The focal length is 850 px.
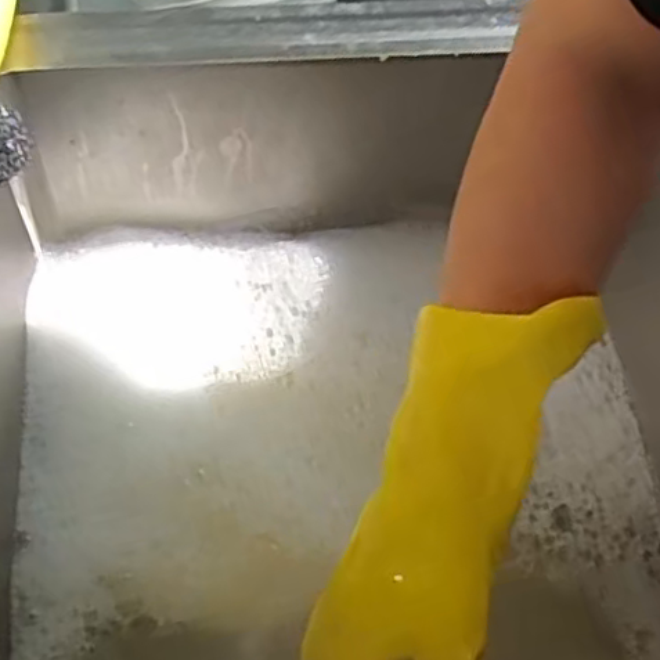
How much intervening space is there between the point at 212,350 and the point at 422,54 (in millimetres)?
253

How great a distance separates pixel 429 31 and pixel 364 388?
0.245 meters

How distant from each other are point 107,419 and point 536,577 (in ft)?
0.967

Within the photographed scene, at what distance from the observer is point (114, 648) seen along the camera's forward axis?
0.511m

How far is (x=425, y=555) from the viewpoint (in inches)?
14.98

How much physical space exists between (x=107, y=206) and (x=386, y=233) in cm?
21.4

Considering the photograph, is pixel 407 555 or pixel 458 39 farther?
pixel 458 39

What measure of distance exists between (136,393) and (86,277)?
0.096 m

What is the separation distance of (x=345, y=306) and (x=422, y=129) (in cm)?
13.9

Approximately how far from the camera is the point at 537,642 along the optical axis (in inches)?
21.27

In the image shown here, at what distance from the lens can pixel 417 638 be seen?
0.379 meters

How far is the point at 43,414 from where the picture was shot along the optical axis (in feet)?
1.854

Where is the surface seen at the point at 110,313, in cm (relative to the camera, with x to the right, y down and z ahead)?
(-15.9, -1.2, 60.1)

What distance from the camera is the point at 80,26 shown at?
0.495 meters

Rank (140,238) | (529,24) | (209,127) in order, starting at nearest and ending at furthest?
(529,24)
(209,127)
(140,238)

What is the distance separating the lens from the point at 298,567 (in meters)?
0.545

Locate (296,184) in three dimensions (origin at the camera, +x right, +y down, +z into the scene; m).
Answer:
(-0.024, -0.106, 0.608)

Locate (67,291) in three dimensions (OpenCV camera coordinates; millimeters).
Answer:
(-189, -28, 598)

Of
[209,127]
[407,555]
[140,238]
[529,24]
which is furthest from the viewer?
[140,238]

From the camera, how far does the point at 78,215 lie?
609mm

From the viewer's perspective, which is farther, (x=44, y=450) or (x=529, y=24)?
(x=44, y=450)

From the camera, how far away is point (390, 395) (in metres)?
0.601

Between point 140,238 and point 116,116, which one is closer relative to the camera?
point 116,116
